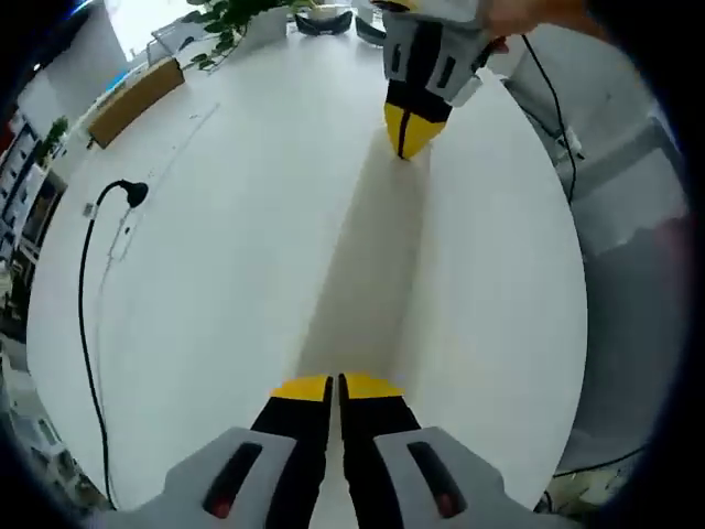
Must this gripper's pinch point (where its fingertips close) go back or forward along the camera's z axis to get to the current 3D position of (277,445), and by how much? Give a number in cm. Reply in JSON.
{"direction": "back", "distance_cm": 7.4}

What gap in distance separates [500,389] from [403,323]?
106 millimetres

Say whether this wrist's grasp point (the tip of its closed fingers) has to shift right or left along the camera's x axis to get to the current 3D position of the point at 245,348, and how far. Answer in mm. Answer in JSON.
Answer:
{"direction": "left", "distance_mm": 73}

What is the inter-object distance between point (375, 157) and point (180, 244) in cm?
21.3

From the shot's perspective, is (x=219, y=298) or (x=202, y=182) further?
(x=202, y=182)

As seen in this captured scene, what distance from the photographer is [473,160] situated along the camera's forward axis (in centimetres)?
21.7

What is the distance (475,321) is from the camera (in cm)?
15.9

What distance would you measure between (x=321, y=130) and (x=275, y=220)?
0.126m

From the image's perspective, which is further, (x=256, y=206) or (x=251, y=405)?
(x=256, y=206)

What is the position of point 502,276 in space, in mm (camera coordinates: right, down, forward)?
(138, 9, 171)

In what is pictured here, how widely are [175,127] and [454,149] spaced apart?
433mm

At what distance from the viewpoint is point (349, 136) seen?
22.6 cm

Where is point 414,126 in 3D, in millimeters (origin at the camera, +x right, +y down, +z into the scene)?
(55, -112, 157)

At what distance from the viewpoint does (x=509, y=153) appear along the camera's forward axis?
8.91 inches

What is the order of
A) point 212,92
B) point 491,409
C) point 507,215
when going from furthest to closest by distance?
point 212,92
point 507,215
point 491,409

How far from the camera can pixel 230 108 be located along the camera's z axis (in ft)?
0.868

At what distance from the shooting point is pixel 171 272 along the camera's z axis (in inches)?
6.91

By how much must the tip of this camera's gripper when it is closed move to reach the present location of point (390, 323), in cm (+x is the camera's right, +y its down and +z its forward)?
(3.4, -1.0, 3.6)

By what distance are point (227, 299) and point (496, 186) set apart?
0.933ft

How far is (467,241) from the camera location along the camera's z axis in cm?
18.2

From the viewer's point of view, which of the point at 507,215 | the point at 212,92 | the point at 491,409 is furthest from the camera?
the point at 212,92

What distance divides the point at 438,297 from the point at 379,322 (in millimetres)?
50

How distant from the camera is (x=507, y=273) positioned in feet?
0.563

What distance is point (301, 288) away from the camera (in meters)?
0.170

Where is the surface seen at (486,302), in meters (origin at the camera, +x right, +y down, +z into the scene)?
(0.115, 0.030, 0.164)

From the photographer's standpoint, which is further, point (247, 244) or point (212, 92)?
point (212, 92)

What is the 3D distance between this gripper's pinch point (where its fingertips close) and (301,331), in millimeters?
46
